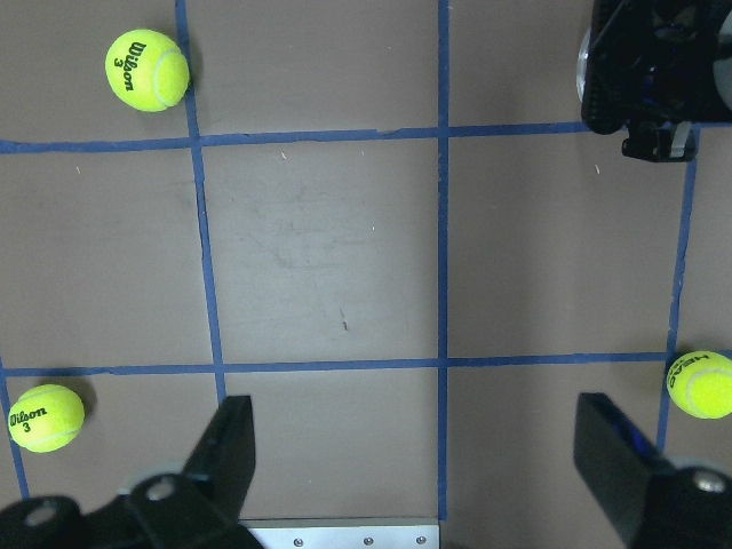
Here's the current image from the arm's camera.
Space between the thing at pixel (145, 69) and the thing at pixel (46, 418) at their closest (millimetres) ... 298
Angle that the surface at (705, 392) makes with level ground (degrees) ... 21
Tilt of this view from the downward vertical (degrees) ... 14
